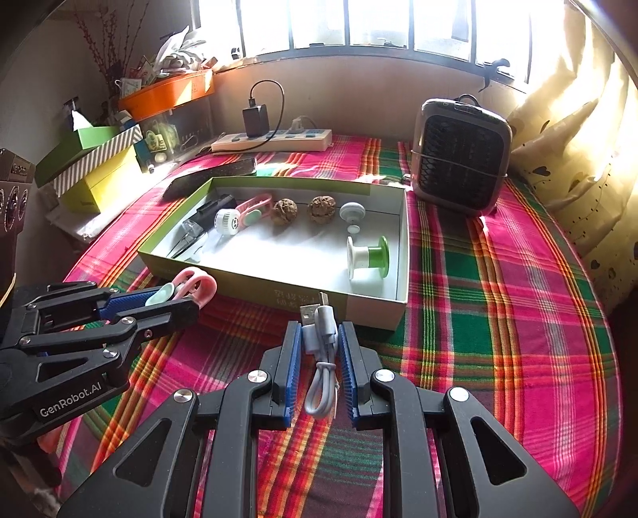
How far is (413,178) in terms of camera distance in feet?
0.90

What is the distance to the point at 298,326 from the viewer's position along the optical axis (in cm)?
11.6

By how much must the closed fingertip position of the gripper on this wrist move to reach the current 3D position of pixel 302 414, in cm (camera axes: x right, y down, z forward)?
(-1.0, 5.4, 0.2)

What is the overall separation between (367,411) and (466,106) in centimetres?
29.0

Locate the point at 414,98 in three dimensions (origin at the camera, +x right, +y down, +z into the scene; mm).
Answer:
(209, -360, 403)

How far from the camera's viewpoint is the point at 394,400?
0.07 meters

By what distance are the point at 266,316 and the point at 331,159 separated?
30.7 centimetres

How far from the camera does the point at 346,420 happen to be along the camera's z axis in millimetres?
127

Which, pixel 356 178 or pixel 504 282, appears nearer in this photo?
pixel 504 282

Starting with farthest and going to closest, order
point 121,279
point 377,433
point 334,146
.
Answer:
point 334,146 → point 121,279 → point 377,433

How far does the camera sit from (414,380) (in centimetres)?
14.0

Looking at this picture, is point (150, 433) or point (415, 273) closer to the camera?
point (150, 433)

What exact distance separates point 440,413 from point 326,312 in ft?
0.23

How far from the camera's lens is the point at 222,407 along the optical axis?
6.2 centimetres

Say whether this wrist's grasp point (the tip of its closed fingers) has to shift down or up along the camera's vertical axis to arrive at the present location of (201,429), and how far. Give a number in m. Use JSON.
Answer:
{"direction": "down", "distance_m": 0.018}

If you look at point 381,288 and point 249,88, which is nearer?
point 381,288

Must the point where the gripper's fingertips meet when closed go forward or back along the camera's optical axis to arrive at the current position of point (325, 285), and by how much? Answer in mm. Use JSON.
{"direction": "forward", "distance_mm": 71}

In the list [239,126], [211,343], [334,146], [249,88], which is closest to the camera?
[211,343]

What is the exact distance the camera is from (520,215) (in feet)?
0.89

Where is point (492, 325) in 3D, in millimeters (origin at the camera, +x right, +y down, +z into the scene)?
(144, 48, 160)

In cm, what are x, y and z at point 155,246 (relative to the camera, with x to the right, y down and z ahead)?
(-16.7, -2.2, 21.4)

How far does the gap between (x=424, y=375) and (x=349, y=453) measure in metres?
0.07

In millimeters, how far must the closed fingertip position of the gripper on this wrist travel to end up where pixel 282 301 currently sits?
53

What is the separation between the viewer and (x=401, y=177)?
337 millimetres

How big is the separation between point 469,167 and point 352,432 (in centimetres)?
26.8

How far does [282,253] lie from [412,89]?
46.2 cm

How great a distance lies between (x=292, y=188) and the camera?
0.885 feet
